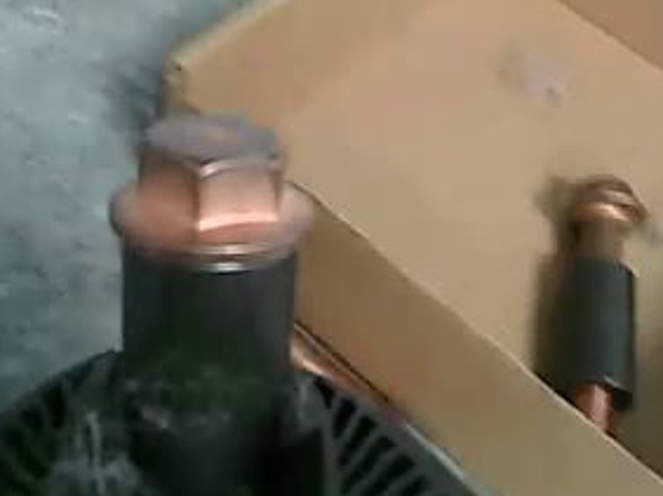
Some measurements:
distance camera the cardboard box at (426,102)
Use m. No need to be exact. 0.30 m
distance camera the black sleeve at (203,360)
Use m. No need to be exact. 0.11 m
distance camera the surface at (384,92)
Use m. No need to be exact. 0.30 m
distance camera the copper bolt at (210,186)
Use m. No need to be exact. 0.10 m
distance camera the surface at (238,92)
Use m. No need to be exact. 0.26 m
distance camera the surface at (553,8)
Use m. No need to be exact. 0.34 m
